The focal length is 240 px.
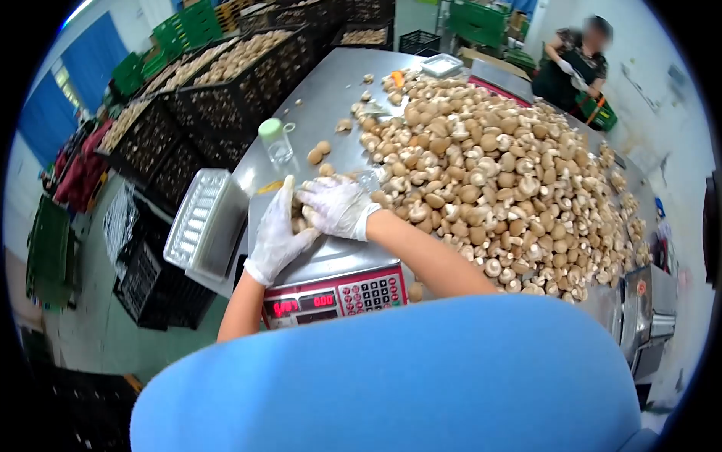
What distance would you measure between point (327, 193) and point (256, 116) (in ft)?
2.142

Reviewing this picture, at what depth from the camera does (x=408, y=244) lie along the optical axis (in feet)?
1.123

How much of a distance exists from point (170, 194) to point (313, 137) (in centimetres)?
91.1

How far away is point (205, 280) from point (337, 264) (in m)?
0.378

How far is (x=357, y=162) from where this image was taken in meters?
0.649

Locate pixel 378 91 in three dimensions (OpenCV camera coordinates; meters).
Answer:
(0.066, -0.519, 0.802)

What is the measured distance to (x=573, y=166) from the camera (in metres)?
0.368

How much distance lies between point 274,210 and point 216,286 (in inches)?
12.51

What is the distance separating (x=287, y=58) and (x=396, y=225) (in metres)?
0.904

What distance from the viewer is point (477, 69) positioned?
2.513 ft

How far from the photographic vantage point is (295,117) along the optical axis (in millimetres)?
768

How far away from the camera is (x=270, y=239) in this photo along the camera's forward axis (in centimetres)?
37.1

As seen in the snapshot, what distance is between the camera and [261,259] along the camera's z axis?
1.163 feet

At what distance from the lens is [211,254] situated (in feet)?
1.494

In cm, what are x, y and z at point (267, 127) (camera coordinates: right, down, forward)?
(-24.5, -25.9, 54.5)

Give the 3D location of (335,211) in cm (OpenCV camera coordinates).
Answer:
(-4.1, -2.3, 37.5)

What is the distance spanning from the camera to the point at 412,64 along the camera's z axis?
2.843 ft

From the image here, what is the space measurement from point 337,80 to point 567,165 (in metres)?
0.859
